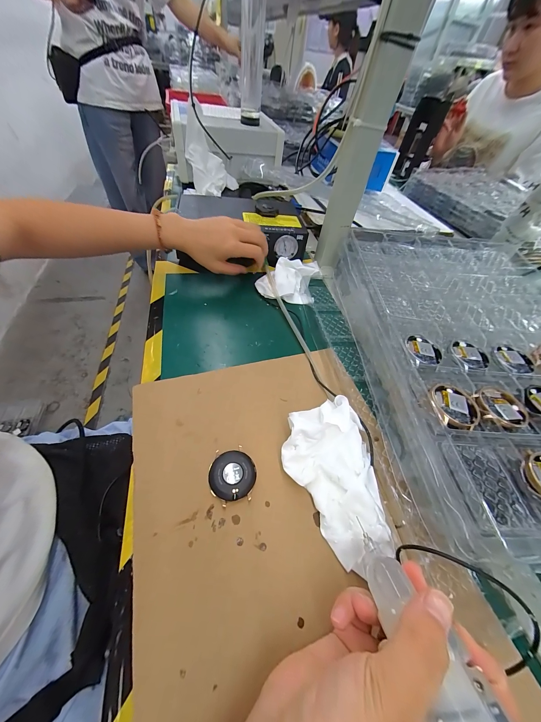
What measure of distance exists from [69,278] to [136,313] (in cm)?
49.3

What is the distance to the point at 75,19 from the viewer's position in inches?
34.83

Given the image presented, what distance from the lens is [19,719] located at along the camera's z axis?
235 millimetres

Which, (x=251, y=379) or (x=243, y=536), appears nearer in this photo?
(x=243, y=536)

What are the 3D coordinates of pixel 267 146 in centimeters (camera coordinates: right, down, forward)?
(-0.8, -56.0, 63.7)

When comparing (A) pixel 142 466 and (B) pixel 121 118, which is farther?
(B) pixel 121 118

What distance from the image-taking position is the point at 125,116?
1101mm

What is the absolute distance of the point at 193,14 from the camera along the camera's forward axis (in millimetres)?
926

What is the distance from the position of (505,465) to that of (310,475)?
6.42 inches

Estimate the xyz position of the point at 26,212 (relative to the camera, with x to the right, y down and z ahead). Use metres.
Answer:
(-0.296, -0.180, 0.295)

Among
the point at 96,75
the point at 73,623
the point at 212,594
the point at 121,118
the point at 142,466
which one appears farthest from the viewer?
the point at 121,118

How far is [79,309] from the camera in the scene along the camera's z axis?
4.536 feet

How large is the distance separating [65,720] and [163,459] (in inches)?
11.35

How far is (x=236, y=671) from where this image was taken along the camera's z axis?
163mm

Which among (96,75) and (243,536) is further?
(96,75)

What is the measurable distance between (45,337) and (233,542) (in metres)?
1.566

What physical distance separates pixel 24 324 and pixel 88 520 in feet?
4.990

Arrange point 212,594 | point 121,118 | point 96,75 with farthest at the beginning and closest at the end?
point 121,118, point 96,75, point 212,594

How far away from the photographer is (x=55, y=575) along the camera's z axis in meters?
0.259

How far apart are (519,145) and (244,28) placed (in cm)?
94.1

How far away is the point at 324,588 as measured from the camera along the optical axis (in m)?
0.190

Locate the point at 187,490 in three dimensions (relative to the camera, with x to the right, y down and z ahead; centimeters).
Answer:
(-7.6, 11.9, 22.3)

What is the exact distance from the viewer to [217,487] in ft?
0.721
